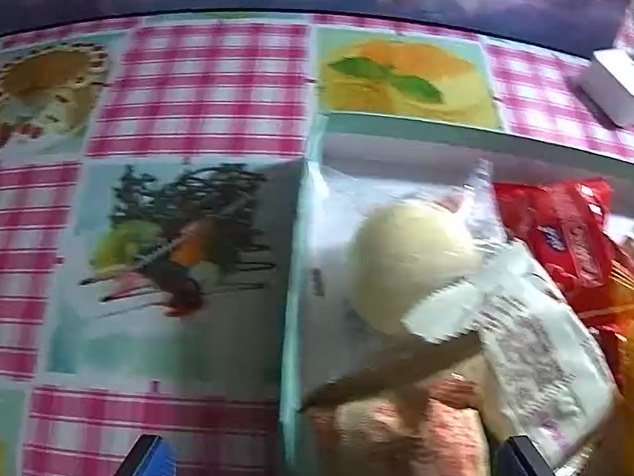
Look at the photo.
Ignore everything else; how wide is the pale round bun seen at x=411, y=248? Tell me briefly.
Answer: About 55 millimeters across.
